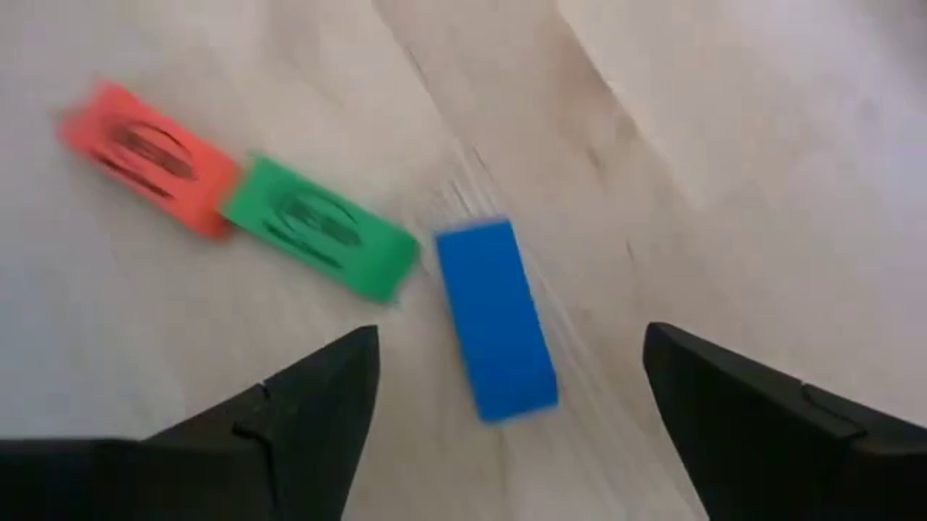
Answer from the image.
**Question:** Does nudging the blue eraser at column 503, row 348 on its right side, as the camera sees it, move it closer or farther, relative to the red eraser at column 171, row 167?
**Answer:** Closer.

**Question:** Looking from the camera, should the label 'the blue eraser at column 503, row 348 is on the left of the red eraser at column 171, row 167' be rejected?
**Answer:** Yes.

